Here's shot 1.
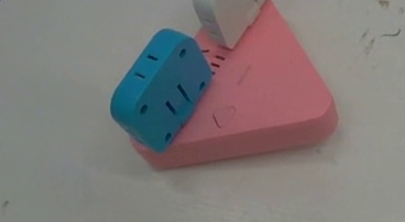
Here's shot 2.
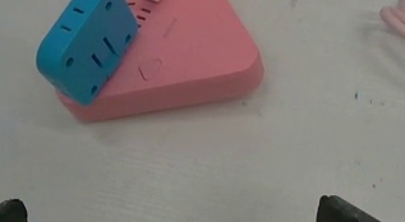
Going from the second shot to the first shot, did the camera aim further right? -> no
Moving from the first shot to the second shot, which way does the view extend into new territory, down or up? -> down
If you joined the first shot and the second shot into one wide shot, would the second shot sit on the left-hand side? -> no
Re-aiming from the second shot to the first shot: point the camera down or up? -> up
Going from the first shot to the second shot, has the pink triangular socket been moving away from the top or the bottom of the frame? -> the bottom
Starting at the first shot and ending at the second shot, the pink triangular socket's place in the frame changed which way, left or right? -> left
